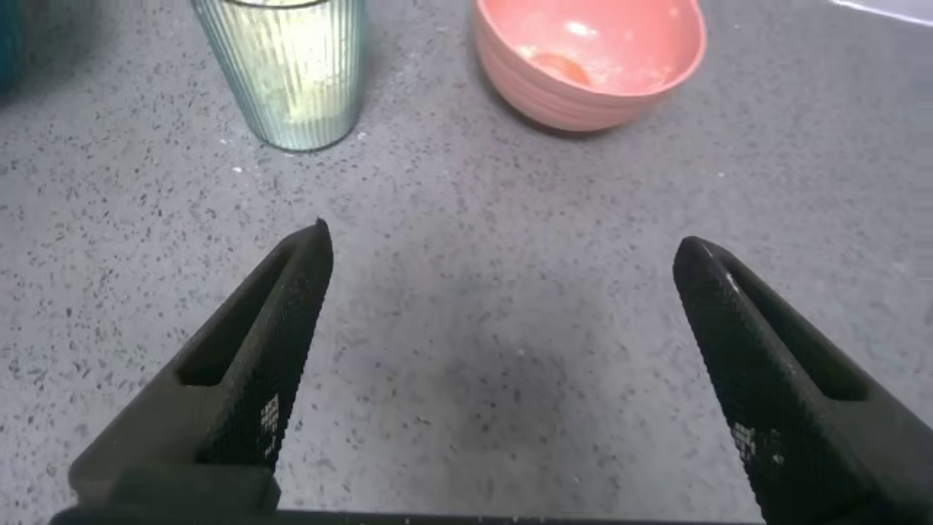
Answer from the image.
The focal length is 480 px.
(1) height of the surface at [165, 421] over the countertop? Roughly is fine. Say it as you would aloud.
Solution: seventeen centimetres
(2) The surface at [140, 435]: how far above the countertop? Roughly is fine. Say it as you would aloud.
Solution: eighteen centimetres
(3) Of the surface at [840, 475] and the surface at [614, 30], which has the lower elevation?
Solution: the surface at [614, 30]
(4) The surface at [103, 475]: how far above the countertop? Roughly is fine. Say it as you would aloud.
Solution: eighteen centimetres
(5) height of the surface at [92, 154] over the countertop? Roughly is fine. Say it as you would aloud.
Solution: zero centimetres
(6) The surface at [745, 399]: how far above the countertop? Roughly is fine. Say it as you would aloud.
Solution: seventeen centimetres
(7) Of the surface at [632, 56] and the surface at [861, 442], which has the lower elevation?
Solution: the surface at [632, 56]
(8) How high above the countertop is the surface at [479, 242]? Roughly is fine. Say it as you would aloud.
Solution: zero centimetres
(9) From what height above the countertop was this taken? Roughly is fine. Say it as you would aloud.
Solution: twenty-five centimetres
